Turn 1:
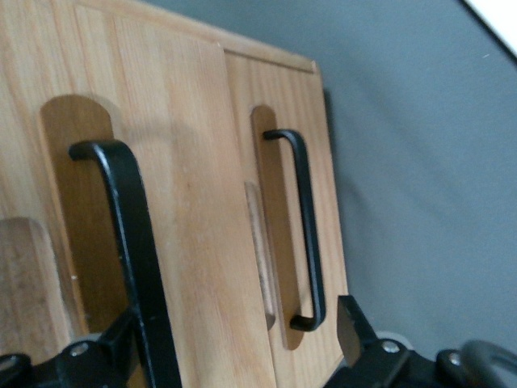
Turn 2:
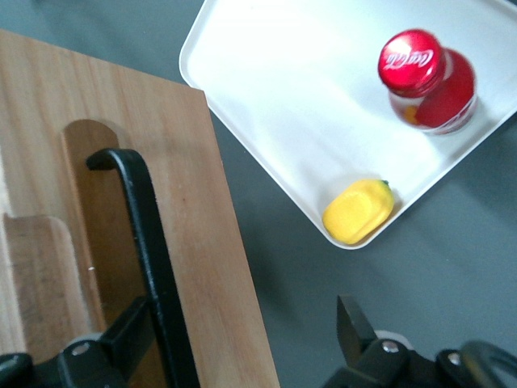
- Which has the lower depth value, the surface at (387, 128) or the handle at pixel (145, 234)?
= handle at pixel (145, 234)
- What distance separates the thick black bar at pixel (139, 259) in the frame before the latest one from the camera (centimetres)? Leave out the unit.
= 12.5
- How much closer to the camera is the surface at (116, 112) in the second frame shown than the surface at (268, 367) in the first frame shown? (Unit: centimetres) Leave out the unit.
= 6.2
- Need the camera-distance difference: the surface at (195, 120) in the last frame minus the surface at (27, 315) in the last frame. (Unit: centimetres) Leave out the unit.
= 10.0
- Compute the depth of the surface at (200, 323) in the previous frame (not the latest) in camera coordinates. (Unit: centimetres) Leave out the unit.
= 19.1
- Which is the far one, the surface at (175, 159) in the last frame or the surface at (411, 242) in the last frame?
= surface at (411, 242) in the last frame
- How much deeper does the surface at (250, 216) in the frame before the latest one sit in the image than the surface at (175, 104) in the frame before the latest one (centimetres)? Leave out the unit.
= 5.3
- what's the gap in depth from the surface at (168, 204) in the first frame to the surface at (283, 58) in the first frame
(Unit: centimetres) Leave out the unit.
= 11.5
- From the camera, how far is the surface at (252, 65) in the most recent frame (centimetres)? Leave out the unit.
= 41.5
